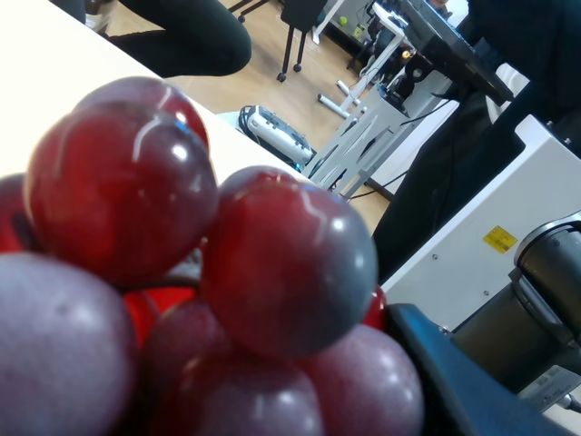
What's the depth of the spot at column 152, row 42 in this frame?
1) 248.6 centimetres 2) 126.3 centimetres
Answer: 2) 126.3 centimetres
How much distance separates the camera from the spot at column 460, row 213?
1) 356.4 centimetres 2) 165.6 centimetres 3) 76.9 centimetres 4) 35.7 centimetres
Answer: 3) 76.9 centimetres
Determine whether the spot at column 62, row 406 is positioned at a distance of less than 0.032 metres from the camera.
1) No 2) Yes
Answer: 1) No
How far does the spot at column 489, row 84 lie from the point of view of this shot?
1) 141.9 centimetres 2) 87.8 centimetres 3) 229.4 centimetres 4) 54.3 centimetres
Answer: 2) 87.8 centimetres
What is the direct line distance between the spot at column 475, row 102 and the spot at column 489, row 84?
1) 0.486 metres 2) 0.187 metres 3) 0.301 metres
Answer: 2) 0.187 metres
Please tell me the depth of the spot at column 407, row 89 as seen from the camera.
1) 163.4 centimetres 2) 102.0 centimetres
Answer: 2) 102.0 centimetres
